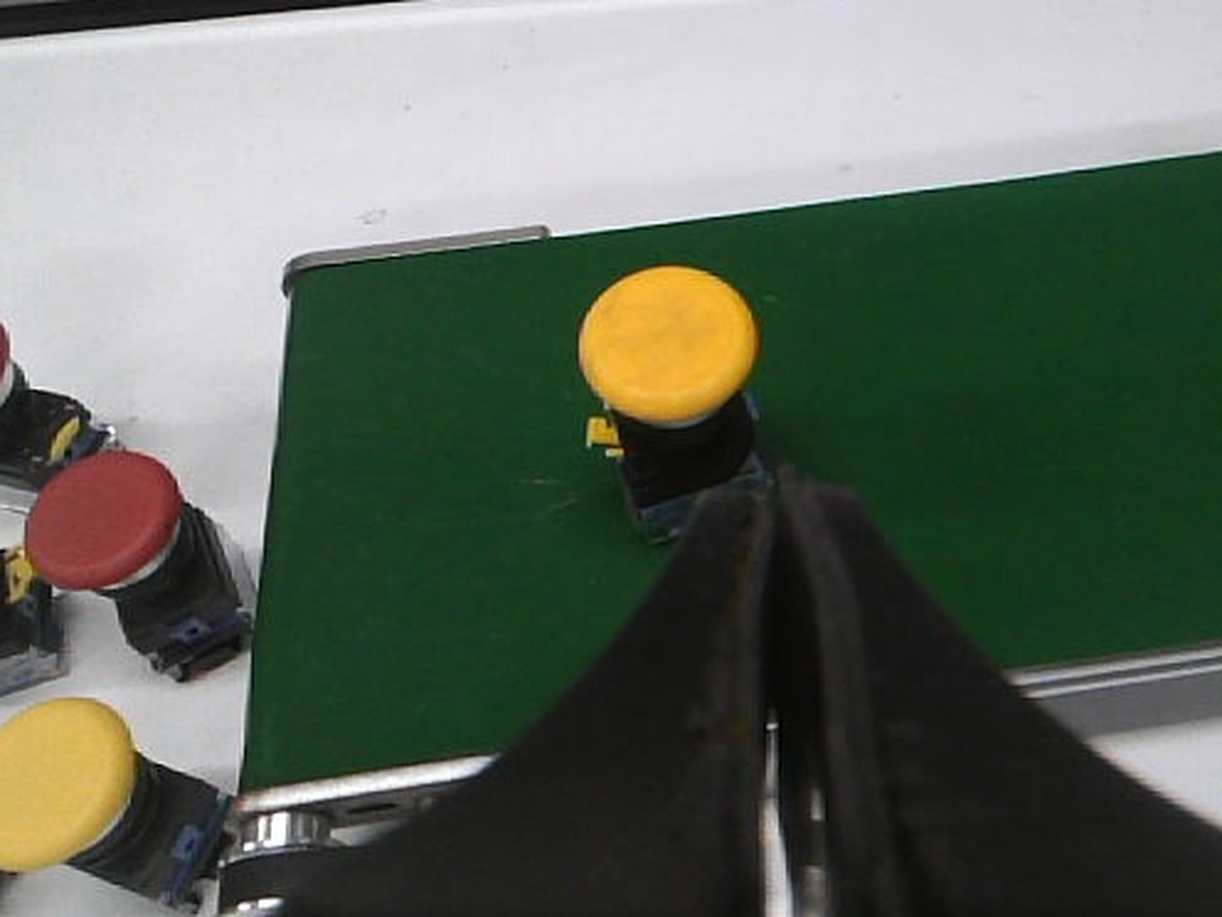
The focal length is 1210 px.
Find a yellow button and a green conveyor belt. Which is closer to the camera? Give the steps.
Yellow button: at (57, 767), depth ~ 27.4 cm
Green conveyor belt: at (1065, 378), depth ~ 33.5 cm
Comparison: 27.4 < 33.5
Closer: yellow button
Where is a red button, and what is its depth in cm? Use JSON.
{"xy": [107, 513], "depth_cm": 31.0}
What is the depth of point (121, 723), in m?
0.28
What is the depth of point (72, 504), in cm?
31.2
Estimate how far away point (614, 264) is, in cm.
35.8
